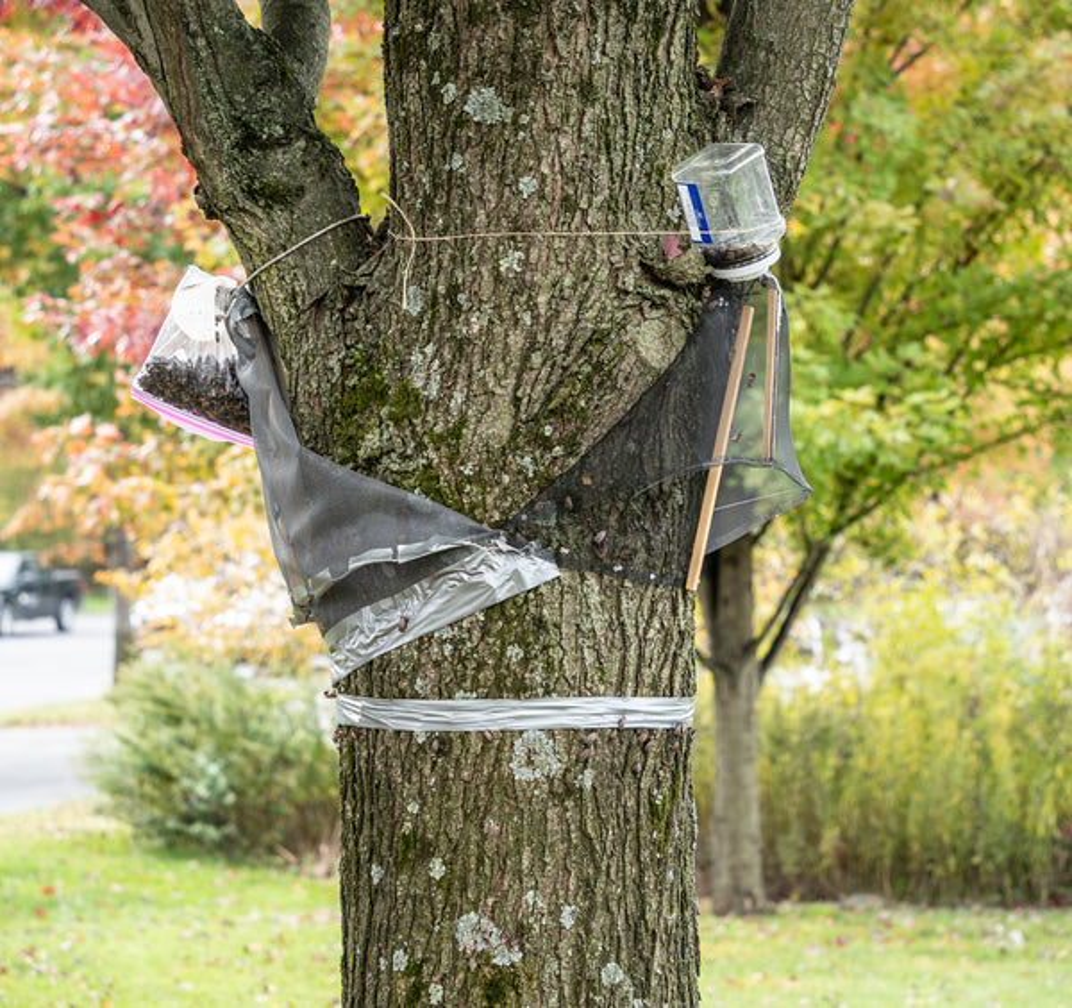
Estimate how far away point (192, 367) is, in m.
4.965
